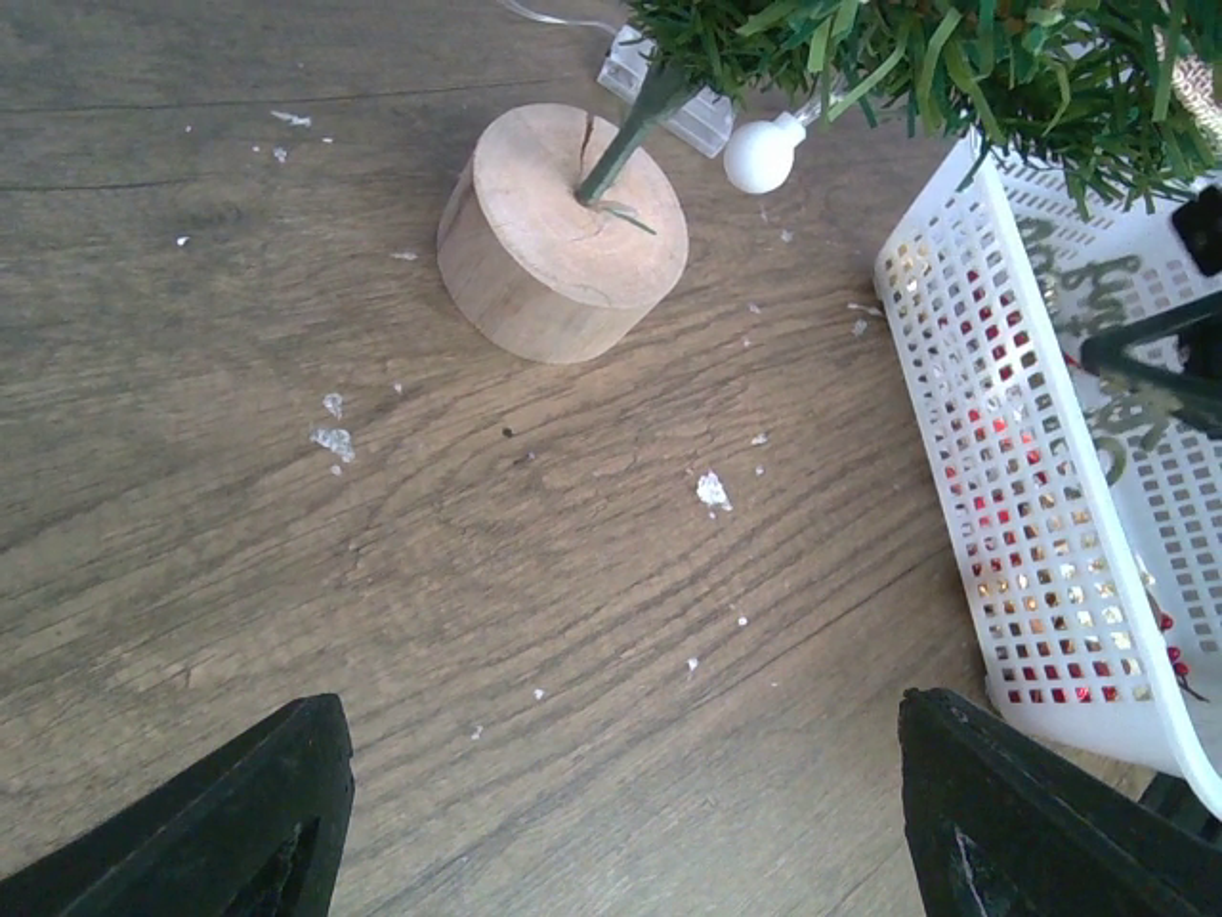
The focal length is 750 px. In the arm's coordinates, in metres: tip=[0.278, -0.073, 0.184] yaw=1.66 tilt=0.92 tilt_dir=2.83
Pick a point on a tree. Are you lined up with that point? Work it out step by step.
Tree: at (1062, 85)
Spot straight below the gripper: (375, 760)
Offset right in the image ≈ 0.102 m
Offset up in the image ≈ 0.140 m
Image right, in the arm's axes = (cos(yaw), sin(yaw)) = (cos(1.66), sin(1.66)) = (-0.089, 0.996)
Image up, in the arm's axes = (-sin(yaw), cos(yaw)) = (-0.996, -0.089)
Move = offset right × image right + offset up × image up = 0.102 × (-0.089, 0.996) + 0.140 × (-0.996, -0.089) = (-0.149, 0.089) m
New position = tip + move = (0.278, -0.073) + (-0.149, 0.089) = (0.129, 0.016) m
Distance to move = √((-0.149)² + 0.089²) = 0.174 m
Lined up (within 0.02 m)? 0.174 ≥ 0.02, so no
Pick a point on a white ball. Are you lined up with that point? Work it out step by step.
White ball: at (757, 161)
Spot straight below the gripper: (375, 760)
Offset right in the image ≈ 0.039 m
Offset up in the image ≈ 0.121 m
Image right, in the arm's axes = (cos(yaw), sin(yaw)) = (cos(1.66), sin(1.66)) = (-0.089, 0.996)
Image up, in the arm's axes = (-sin(yaw), cos(yaw)) = (-0.996, -0.089)
Move = offset right × image right + offset up × image up = 0.039 × (-0.089, 0.996) + 0.121 × (-0.996, -0.089) = (-0.124, 0.028) m
New position = tip + move = (0.278, -0.073) + (-0.124, 0.028) = (0.154, -0.045) m
Distance to move = √((-0.124)² + 0.028²) = 0.127 m
Lined up (within 0.02 m)? 0.127 ≥ 0.02, so no
